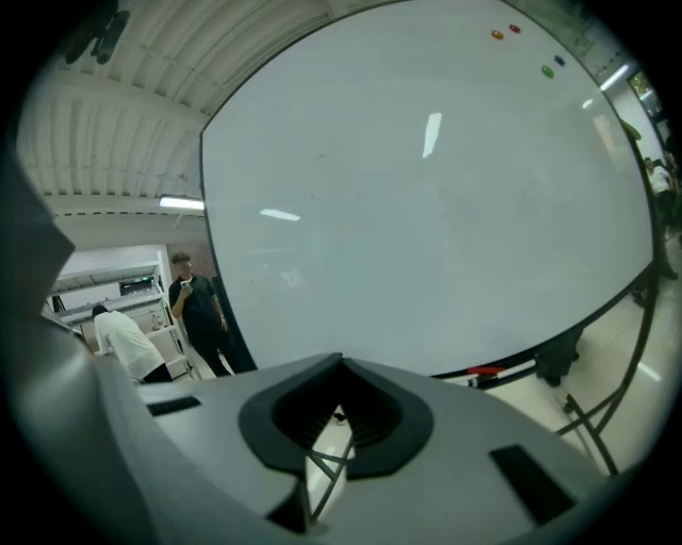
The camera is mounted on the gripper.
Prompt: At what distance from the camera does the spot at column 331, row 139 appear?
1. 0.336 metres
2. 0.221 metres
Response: 2. 0.221 metres

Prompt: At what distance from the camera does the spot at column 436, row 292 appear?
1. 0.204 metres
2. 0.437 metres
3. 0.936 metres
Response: 1. 0.204 metres

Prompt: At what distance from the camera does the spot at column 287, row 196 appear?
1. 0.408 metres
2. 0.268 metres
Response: 2. 0.268 metres

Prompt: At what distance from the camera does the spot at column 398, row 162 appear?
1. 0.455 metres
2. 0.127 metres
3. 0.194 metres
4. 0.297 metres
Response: 3. 0.194 metres

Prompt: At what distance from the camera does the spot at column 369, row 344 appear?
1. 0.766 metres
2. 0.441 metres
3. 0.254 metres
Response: 3. 0.254 metres

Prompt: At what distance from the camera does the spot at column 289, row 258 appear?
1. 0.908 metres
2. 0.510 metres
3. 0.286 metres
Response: 3. 0.286 metres

